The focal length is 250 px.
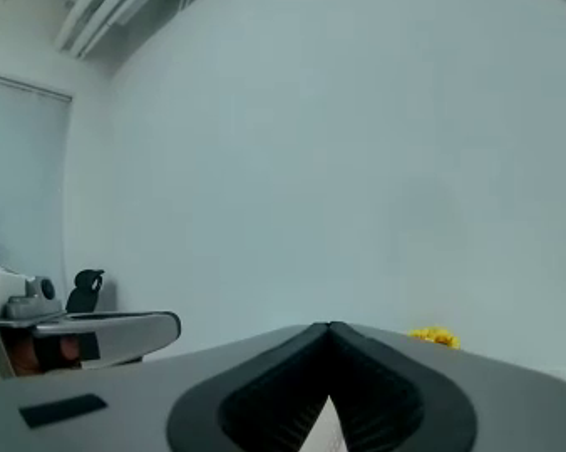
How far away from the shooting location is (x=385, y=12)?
58.6 centimetres

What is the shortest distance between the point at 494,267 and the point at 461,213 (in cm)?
16.0

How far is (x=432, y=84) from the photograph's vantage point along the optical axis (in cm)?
53.6

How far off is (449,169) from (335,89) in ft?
1.375

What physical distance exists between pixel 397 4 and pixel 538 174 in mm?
663

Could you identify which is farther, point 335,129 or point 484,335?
point 335,129

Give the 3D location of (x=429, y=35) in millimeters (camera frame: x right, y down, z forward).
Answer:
(403, -542, 523)

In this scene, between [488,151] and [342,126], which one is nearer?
[488,151]

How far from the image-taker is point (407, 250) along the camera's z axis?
607 millimetres

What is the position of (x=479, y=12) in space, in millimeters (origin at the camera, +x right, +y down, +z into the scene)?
(539, -603, 429)

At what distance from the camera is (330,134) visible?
714 mm

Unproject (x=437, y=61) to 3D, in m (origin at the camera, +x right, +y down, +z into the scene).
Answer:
(0.413, -0.450, 0.520)

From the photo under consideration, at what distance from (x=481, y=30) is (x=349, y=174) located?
22.72 inches

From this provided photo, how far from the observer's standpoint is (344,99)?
684 millimetres

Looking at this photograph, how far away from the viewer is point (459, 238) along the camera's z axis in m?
0.531

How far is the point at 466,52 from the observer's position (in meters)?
0.474

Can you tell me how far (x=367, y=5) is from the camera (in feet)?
2.020

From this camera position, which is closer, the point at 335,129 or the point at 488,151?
the point at 488,151

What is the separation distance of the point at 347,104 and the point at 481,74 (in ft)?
1.283

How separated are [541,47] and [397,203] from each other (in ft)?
1.992

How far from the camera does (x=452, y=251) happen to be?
542mm
